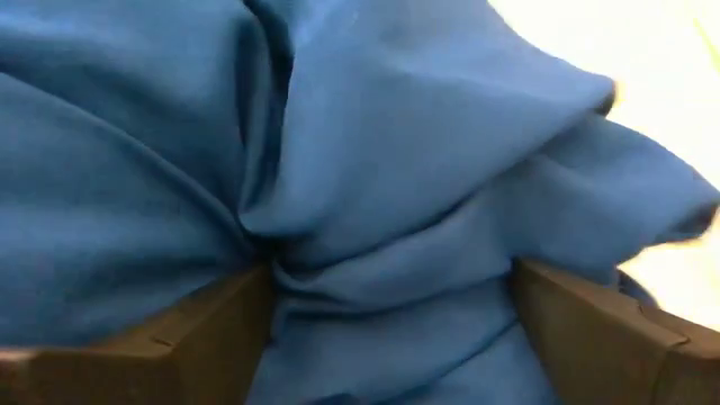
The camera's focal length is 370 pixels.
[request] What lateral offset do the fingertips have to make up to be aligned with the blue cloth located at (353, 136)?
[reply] 0.012 metres to the left
